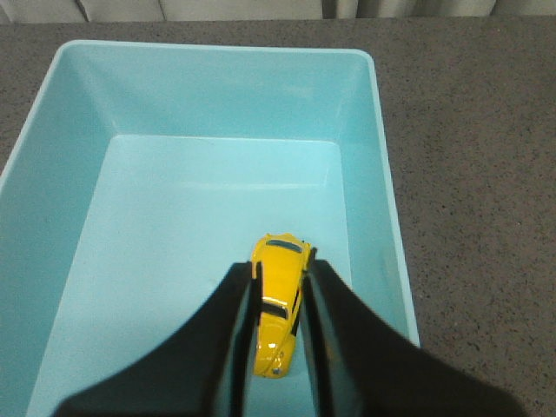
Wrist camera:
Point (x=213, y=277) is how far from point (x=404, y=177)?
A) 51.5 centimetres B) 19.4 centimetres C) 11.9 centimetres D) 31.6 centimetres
B
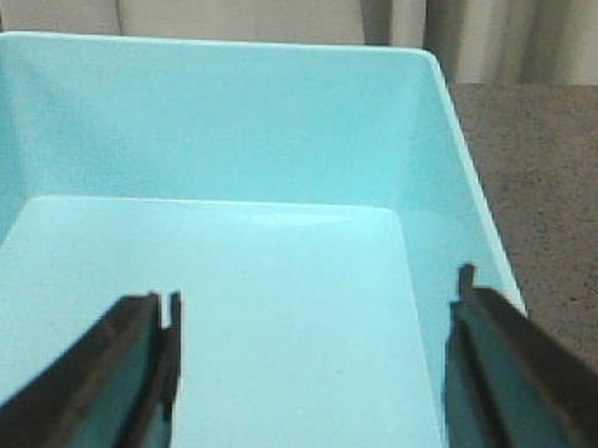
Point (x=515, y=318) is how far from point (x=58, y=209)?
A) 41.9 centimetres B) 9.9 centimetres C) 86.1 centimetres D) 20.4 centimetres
A
